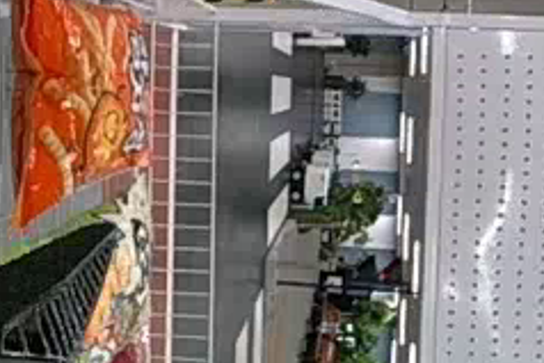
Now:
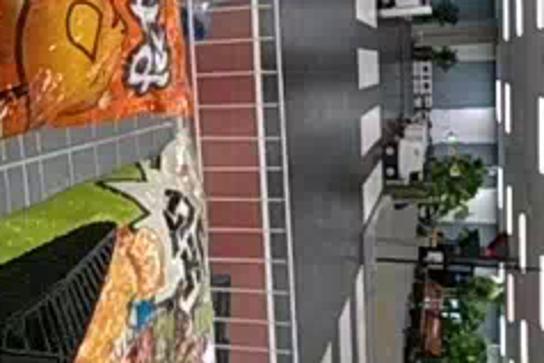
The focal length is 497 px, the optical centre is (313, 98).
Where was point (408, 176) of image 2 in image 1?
[312, 201]
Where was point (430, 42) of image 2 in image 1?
[342, 71]
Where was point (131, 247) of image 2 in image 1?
[114, 258]
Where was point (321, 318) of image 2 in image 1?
[220, 341]
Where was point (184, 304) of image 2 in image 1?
[138, 298]
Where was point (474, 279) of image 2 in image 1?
[369, 303]
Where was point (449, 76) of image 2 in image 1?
[358, 105]
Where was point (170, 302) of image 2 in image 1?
[131, 296]
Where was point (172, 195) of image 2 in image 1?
[135, 222]
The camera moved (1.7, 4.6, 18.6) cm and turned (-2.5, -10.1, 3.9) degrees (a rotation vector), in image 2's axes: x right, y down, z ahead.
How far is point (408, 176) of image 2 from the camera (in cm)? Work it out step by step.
Same point in image 1: (312, 201)
Lens distortion: small
With the camera's turn undone = (312, 201) rotated by (2.5, 10.1, -3.9) degrees = (406, 177)
Parallax in x = 406 - 408 = -2 px, too small to triangulate
Estimated depth: about 861.9 cm
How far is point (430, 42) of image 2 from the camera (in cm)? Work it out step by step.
Same point in image 1: (342, 71)
Lens distortion: small
With the camera's turn undone = (342, 71) rotated by (2.5, 10.1, -3.9) degrees = (429, 43)
Parallax in x = 429 - 430 = -1 px, too small to triangulate
Estimated depth: about 1148.7 cm
